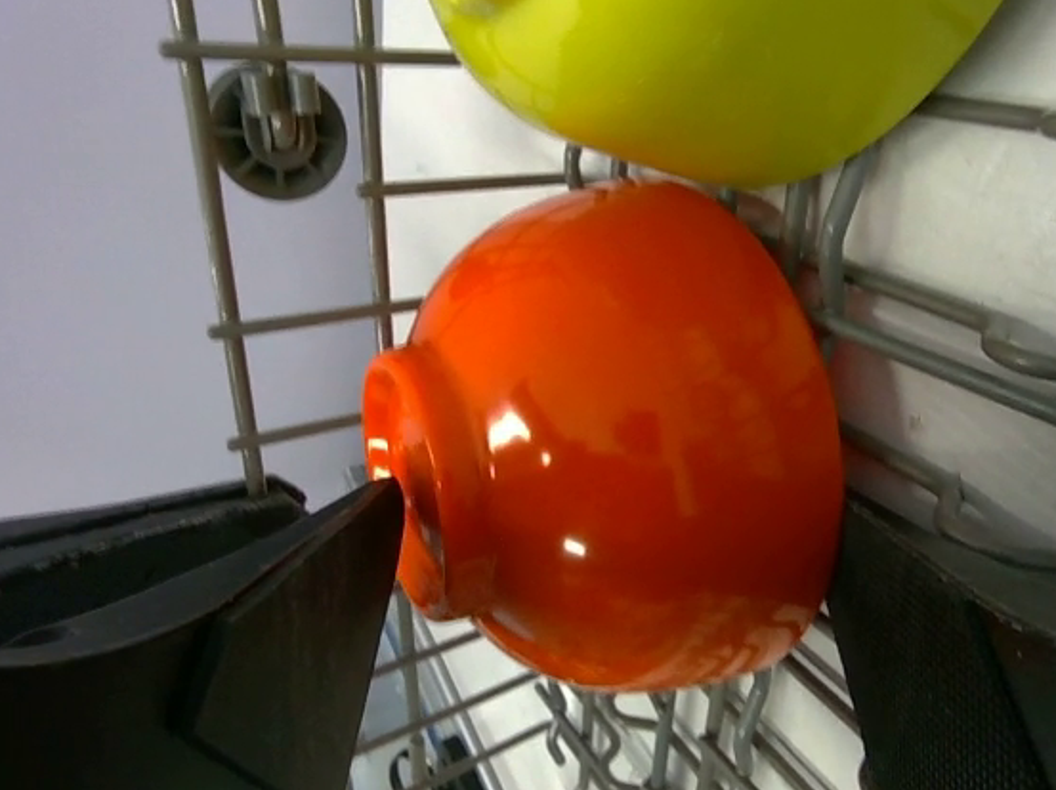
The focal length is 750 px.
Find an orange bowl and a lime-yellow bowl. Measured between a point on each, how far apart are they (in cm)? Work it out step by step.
Orange bowl: at (600, 418), depth: about 10.9 cm
Lime-yellow bowl: at (728, 46), depth: about 8.6 cm
Offset in the image plane: about 4.6 cm
Depth offset = 10.9 - 8.6 = 2.3 cm
Straight-line distance = sqrt(offset in the image plane^2 + depth offset^2) = sqrt(4.6^2 + 2.3^2) = 5.1 cm
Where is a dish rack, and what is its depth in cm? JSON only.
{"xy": [655, 771], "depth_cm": 20.4}
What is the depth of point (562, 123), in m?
0.11
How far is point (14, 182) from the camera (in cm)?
30.9
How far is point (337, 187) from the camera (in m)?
0.38
